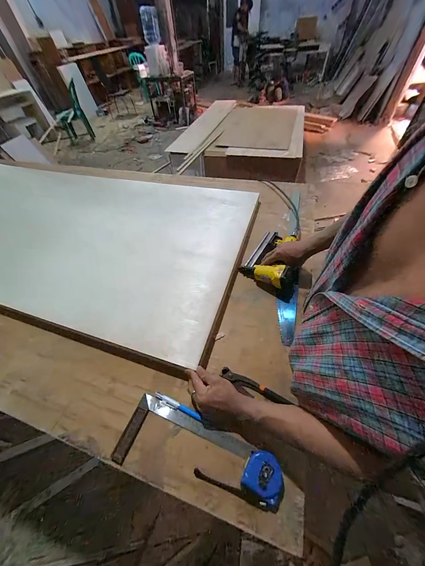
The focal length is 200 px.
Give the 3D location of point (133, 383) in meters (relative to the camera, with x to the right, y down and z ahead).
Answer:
(-0.196, 0.250, 0.506)

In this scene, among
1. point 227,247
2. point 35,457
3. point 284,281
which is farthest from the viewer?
point 35,457

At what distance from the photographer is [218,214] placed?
0.87 metres

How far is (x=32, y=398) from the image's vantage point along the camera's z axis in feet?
1.65

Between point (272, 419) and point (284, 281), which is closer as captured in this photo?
point (272, 419)

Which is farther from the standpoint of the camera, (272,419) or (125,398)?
(125,398)

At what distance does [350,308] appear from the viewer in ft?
0.79

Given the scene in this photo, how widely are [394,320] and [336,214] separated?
2313 mm

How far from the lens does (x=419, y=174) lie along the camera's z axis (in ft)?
0.59

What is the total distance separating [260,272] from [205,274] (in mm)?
177

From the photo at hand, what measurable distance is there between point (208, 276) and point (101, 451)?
498 millimetres

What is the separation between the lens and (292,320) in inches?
23.10

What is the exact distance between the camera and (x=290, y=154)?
2316mm

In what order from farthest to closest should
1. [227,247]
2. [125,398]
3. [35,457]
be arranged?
[35,457]
[227,247]
[125,398]

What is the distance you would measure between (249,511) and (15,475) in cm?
134.5

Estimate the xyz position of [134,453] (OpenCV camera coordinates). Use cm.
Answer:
(-16.3, 35.5, 42.6)

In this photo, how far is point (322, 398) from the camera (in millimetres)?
301

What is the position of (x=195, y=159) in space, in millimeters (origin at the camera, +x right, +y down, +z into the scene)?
(-212, -1511, 2500)

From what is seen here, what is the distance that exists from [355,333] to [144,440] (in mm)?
465

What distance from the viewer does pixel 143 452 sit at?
426 millimetres

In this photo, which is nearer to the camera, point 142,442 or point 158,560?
point 142,442

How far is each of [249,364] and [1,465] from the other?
145.5 cm

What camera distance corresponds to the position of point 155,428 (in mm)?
454
